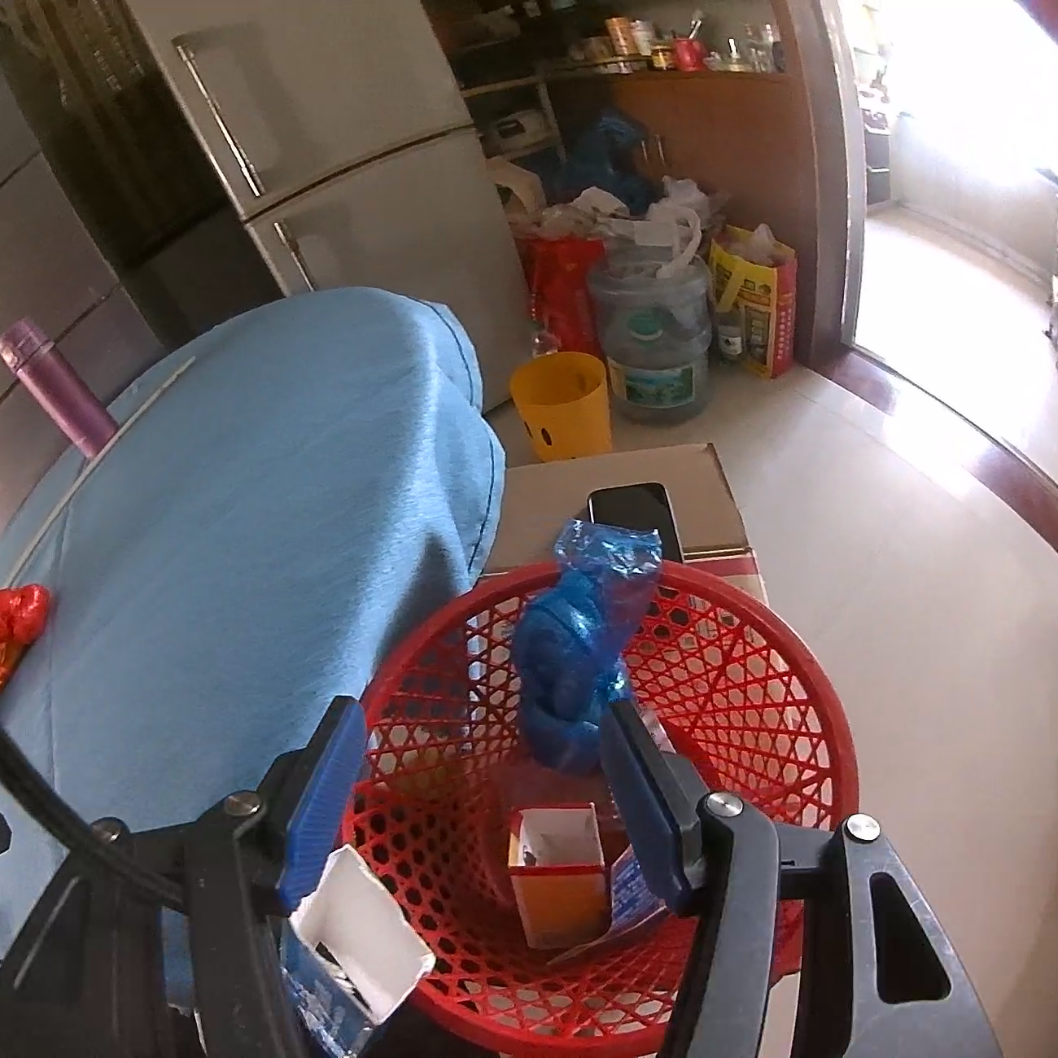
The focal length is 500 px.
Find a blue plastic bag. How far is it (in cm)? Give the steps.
Position in the image: (570, 637)
Opposite edges: (514, 630), (620, 654)
Apparent span = sqrt((620 - 514)^2 + (654 - 630)^2) = 109 px
Real span ≈ 5.5 cm
Depth = focal length * real span / apparent span = 500 * 5.5 / 109 = 25.2 cm
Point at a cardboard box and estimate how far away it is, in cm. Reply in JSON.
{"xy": [543, 494], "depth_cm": 46.6}
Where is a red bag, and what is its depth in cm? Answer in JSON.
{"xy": [557, 266], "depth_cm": 97.4}
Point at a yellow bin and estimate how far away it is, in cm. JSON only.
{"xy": [561, 431], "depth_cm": 91.8}
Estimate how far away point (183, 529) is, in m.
0.314
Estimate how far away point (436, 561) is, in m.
0.279
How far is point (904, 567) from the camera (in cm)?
69.6
